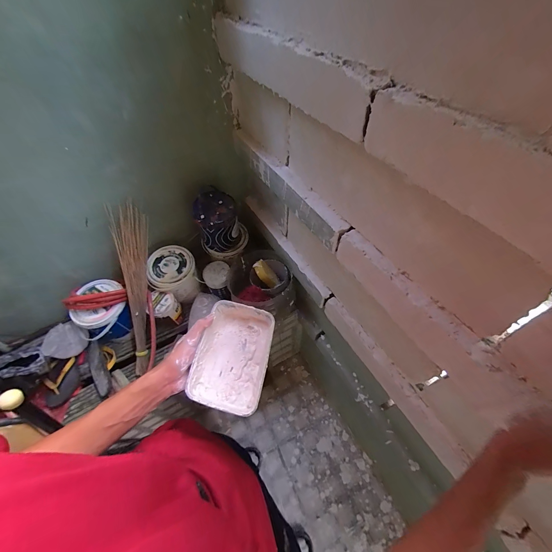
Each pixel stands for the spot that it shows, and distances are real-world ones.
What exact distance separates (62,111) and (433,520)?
109.8 cm

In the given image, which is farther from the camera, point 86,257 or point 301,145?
point 86,257

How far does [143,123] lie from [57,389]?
2.973 feet

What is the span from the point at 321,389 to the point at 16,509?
4.378 feet

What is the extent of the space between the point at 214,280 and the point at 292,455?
903 mm

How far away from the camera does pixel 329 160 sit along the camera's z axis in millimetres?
568

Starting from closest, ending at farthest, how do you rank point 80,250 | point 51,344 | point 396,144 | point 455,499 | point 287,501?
point 455,499 → point 396,144 → point 51,344 → point 80,250 → point 287,501

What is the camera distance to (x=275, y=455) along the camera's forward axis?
4.037 ft

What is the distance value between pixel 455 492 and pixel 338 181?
53.3 centimetres

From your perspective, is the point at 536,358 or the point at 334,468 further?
the point at 334,468

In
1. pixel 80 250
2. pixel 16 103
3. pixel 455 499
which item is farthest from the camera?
pixel 80 250

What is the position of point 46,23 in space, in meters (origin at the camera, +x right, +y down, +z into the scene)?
(-0.412, -0.453, 0.470)

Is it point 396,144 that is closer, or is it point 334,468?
point 396,144

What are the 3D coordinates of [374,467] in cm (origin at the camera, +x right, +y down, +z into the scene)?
(44.0, 85.1, 116.5)

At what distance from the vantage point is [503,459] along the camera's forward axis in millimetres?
286

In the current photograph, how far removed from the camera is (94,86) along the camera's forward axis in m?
0.64

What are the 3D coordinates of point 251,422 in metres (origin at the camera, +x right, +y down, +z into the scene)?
(-0.120, 0.729, 1.308)

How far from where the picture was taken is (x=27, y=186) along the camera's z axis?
69.1 cm

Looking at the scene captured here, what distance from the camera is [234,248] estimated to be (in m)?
1.01

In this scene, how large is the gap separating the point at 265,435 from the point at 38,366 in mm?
962

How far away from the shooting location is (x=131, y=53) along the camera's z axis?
0.57 m

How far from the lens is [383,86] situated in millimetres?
372

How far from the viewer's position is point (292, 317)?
110.2 centimetres
